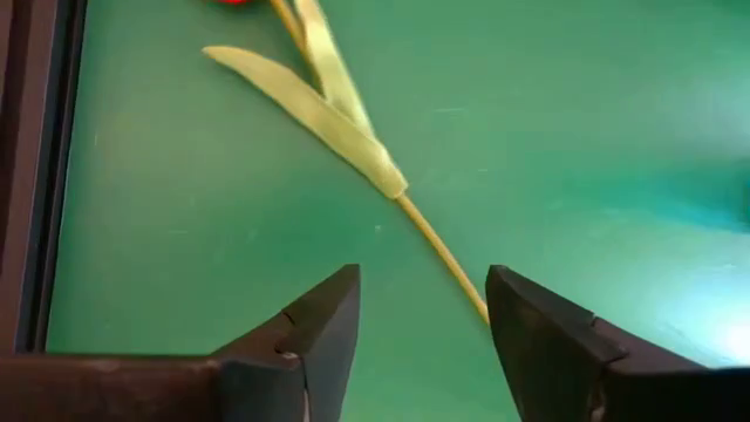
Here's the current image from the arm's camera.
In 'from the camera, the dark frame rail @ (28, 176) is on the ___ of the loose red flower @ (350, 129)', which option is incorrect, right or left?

Right.

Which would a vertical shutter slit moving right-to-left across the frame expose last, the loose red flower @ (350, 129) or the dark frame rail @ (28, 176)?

The dark frame rail.

